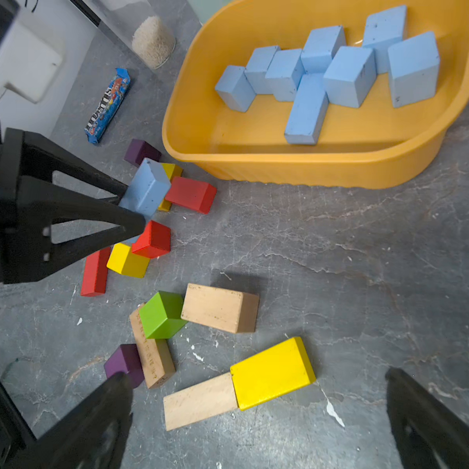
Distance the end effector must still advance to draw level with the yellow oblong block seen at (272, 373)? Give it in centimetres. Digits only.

6.6

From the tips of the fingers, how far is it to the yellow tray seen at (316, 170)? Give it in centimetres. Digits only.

13.0

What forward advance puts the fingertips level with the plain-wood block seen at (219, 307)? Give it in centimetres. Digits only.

10.2

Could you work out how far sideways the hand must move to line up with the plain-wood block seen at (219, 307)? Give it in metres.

0.033 to the left

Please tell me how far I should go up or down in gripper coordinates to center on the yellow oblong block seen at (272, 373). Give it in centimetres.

8.3 down

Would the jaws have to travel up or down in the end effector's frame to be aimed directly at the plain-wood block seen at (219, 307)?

down

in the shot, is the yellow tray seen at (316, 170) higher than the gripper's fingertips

yep

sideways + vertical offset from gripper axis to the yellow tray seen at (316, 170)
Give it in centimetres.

3.8 to the right and 4.3 up

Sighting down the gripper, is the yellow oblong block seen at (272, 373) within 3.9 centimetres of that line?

nope

